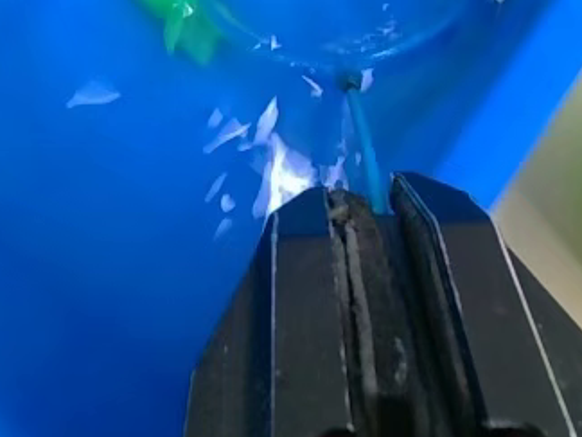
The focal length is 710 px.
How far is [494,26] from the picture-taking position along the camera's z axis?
0.17m

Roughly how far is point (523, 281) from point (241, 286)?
0.090 feet

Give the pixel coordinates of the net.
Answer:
(363, 0)

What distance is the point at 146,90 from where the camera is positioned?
0.563ft

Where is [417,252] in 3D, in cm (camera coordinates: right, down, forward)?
(1.3, 0.3, 7.3)

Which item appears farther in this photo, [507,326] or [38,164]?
[38,164]

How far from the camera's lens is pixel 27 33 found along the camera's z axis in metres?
0.17

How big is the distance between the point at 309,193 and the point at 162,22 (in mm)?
105

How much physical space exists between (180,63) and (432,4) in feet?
0.22

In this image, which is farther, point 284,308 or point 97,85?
point 97,85

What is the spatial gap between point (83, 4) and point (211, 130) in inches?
1.83

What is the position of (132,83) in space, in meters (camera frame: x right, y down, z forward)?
(-0.039, -0.033, 0.172)

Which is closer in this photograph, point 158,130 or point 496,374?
point 496,374

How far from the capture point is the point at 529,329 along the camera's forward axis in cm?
6.2

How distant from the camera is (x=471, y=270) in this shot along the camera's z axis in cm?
6.7

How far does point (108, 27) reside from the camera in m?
0.17

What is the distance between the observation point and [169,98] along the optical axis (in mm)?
171

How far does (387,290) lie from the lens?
71mm
